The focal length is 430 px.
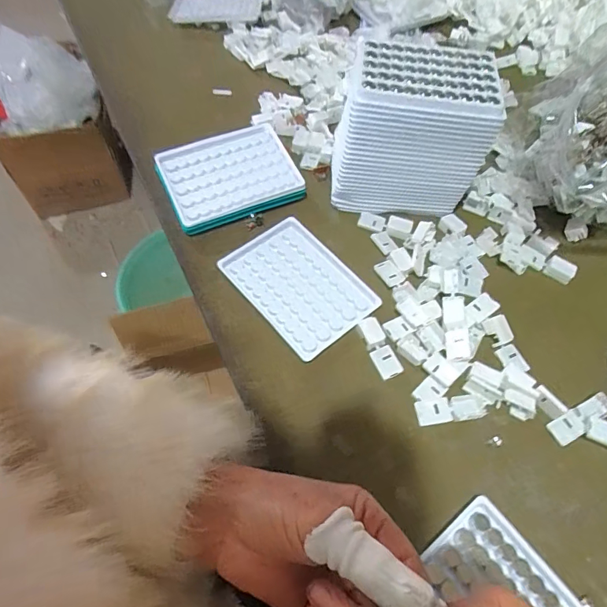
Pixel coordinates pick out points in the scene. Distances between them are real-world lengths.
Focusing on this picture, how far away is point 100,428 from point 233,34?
57.2cm

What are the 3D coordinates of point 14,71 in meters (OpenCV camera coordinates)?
(-0.768, -0.616, 1.144)

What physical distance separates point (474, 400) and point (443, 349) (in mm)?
48

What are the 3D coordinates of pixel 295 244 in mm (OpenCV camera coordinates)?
(-8, -58, 423)

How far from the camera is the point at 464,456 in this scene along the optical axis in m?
0.331

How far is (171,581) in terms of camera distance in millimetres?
236

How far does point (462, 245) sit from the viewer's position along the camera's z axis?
43.7cm

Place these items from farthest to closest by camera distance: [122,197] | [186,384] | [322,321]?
[122,197], [322,321], [186,384]

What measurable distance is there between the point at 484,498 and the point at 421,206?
0.911 ft

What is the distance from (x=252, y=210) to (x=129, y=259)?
82.5cm

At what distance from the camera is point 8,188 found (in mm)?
1253

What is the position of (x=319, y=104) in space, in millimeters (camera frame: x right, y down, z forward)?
(19, -243, 525)

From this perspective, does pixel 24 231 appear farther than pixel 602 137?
Yes

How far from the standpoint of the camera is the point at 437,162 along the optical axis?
40.7 centimetres

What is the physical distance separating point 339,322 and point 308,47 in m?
0.417

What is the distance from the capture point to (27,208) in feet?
4.162

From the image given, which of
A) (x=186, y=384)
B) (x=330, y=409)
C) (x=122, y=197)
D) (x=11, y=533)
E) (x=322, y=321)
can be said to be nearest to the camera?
(x=11, y=533)

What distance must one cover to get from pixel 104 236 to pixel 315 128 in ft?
3.326

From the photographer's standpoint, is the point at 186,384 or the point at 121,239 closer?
the point at 186,384

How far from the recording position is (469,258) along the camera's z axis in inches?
16.80

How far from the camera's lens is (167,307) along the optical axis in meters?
0.820

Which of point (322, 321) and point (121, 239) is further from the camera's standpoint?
point (121, 239)

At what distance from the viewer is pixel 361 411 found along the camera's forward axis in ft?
1.133
